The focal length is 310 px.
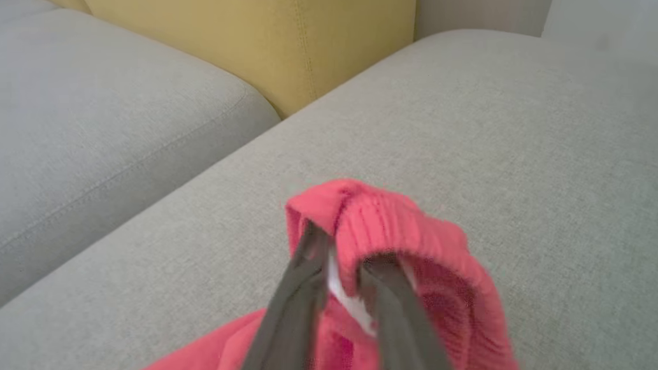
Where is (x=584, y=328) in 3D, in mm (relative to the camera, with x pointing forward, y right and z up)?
(151, 134, -75)

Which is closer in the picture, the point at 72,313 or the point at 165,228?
the point at 72,313

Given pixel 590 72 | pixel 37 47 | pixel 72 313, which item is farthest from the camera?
pixel 37 47

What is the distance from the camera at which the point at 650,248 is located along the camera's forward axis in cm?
17.9

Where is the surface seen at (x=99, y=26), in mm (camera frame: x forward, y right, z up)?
(817, -596, 413)

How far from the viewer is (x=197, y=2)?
533 mm

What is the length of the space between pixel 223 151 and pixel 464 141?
0.33 m

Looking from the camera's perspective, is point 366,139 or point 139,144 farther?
point 139,144

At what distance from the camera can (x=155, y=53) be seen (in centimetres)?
61.2

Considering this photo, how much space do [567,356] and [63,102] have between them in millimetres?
629

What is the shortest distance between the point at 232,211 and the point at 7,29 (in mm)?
1158

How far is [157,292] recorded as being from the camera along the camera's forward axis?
203mm

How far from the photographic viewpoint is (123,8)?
0.79 m

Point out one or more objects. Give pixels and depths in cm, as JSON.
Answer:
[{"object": "yellow backrest", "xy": [252, 21], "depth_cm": 46.5}]

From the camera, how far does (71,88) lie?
49.3 cm

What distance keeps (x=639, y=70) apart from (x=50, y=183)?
685 millimetres

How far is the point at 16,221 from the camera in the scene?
1.089ft

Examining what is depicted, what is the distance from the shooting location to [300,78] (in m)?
0.49
